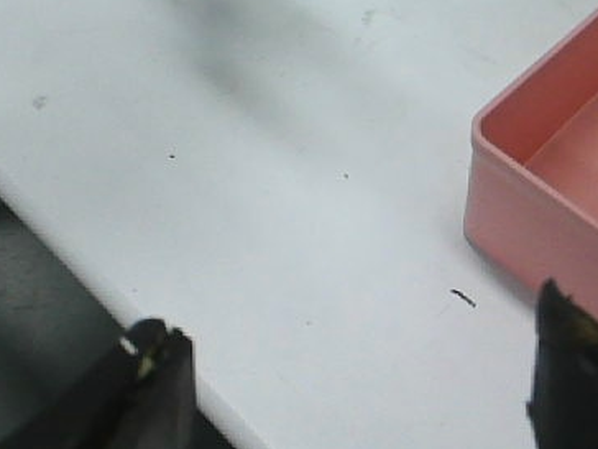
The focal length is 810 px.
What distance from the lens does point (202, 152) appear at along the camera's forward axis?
501 millimetres

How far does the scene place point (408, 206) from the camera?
48.1 cm

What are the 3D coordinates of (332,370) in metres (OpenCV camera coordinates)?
(0.018, 0.076, 0.432)

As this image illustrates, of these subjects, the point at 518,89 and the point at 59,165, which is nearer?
the point at 518,89

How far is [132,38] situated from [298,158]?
0.149 meters

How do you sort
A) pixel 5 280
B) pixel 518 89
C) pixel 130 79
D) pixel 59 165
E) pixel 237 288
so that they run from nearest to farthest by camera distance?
pixel 518 89, pixel 237 288, pixel 59 165, pixel 130 79, pixel 5 280

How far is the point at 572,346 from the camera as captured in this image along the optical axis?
98 mm

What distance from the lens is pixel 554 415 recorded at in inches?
4.16

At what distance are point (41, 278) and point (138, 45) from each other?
85.0 centimetres

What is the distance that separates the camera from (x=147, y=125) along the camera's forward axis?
1.674ft

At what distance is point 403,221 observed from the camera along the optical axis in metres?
0.476

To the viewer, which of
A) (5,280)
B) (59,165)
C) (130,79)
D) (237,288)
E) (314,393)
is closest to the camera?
(314,393)

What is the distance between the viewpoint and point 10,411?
120.9 centimetres

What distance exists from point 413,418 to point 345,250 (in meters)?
0.100

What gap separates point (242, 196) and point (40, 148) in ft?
0.418

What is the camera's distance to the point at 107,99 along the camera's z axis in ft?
1.706

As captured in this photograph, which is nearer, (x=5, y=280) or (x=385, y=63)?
(x=385, y=63)

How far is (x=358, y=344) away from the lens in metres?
0.439

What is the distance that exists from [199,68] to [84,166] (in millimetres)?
101

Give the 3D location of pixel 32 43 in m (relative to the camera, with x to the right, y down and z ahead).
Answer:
(-0.177, -0.121, 0.542)

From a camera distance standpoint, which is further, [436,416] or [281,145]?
[281,145]

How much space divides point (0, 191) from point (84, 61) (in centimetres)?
10.3

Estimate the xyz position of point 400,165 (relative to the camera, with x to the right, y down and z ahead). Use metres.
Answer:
(0.062, -0.036, 0.496)
